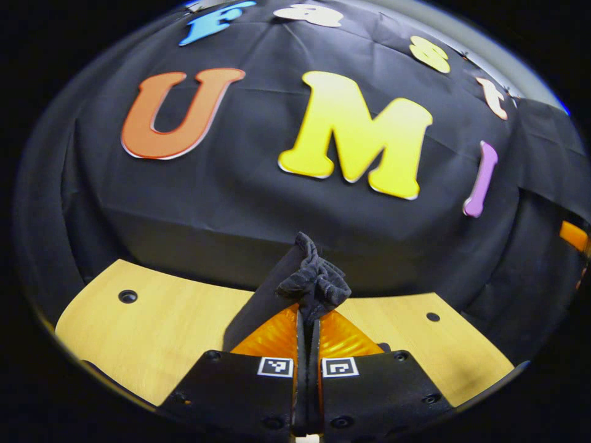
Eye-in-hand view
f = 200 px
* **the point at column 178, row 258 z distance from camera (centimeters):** 40
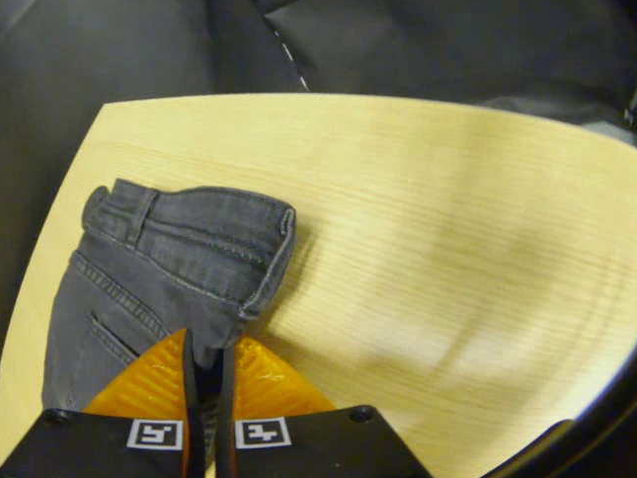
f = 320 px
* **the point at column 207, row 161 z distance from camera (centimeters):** 20
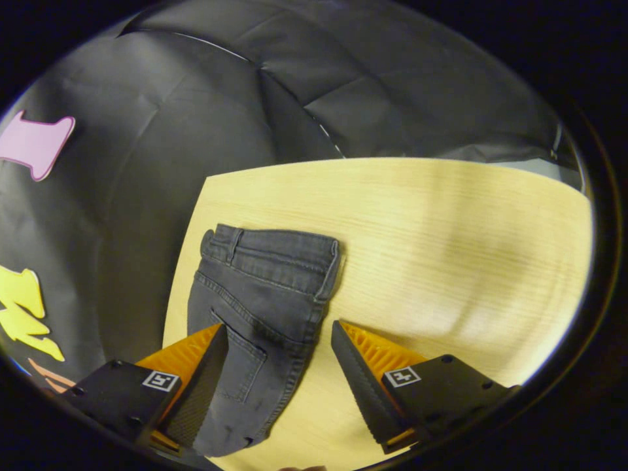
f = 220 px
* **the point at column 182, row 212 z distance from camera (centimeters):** 39
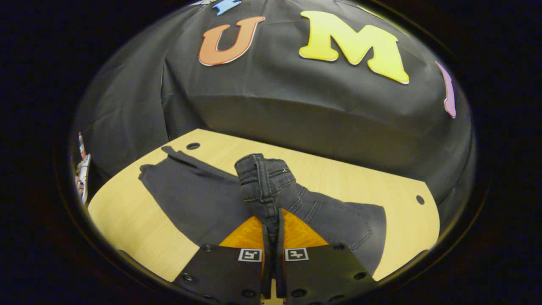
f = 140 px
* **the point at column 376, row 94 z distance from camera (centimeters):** 28
